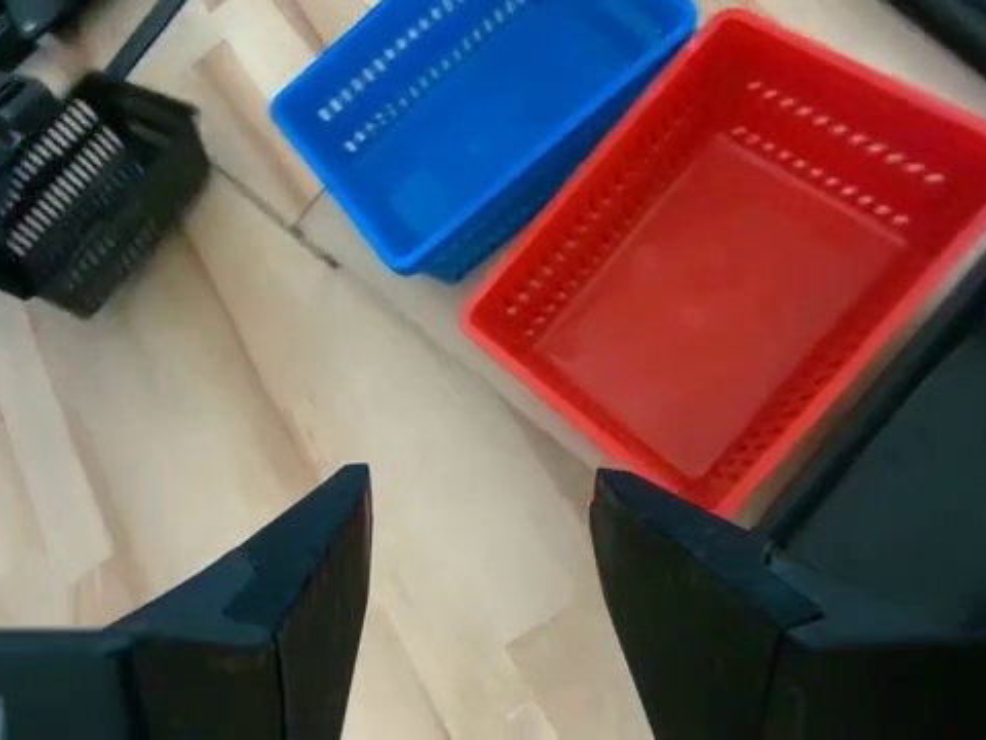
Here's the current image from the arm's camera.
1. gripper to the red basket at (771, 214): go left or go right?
Right.
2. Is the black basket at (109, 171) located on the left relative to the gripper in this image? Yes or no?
Yes.
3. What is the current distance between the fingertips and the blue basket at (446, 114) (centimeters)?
29.0 cm.
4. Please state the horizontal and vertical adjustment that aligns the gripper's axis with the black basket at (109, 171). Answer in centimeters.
Left: 20.5 cm, then up: 2.9 cm.
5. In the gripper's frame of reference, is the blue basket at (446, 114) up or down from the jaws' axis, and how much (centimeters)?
Up: 6.1 cm.
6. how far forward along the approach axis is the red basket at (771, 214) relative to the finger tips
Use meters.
0.195 m.
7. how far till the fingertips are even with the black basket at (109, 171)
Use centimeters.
32.7 cm.
